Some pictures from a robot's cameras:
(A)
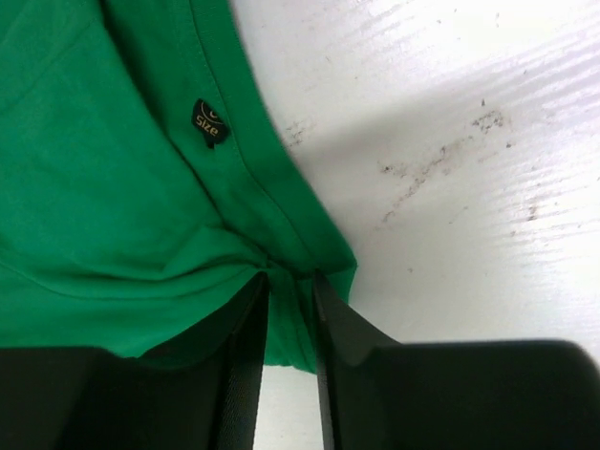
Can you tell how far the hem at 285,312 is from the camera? roughly 16.8 centimetres
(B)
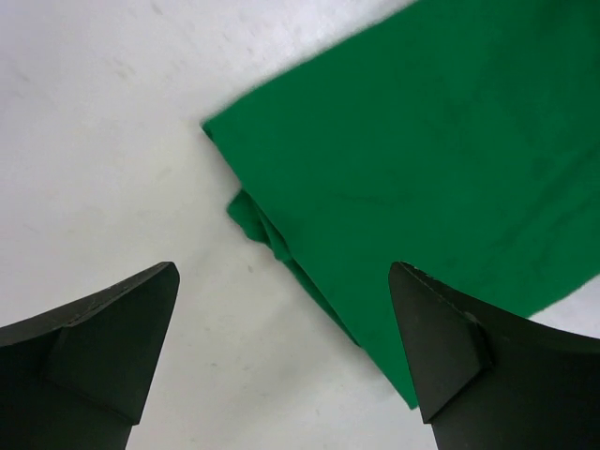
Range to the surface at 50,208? roughly 23.5 centimetres
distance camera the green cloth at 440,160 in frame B roughly 24.2 centimetres
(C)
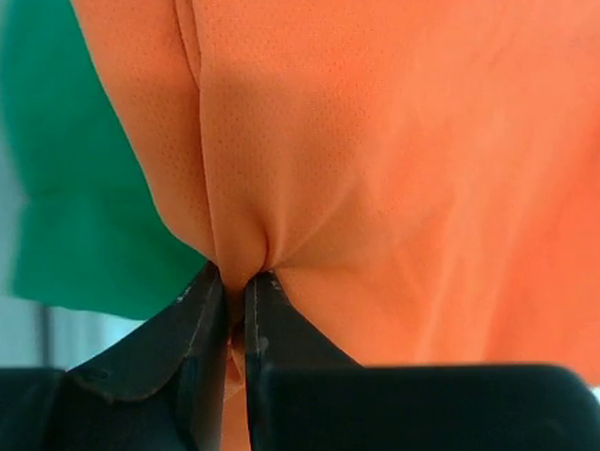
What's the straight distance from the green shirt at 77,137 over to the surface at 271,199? roughly 21.1 centimetres
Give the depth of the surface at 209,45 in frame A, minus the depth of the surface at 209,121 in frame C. 2.0 centimetres
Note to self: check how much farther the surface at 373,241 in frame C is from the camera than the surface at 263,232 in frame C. roughly 2.1 centimetres
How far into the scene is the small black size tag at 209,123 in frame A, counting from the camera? roughly 14.7 centimetres
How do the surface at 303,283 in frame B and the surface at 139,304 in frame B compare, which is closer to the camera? the surface at 139,304 in frame B
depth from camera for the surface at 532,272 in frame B roughly 26.2 centimetres
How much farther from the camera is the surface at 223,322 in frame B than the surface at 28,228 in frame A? 5.0 centimetres
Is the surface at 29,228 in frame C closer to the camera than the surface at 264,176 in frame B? no
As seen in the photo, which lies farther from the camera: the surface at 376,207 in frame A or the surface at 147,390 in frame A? the surface at 376,207 in frame A
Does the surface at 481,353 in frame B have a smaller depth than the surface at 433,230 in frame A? yes
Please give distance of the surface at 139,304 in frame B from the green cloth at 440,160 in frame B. roughly 20.6 centimetres
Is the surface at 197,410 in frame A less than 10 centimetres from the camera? yes
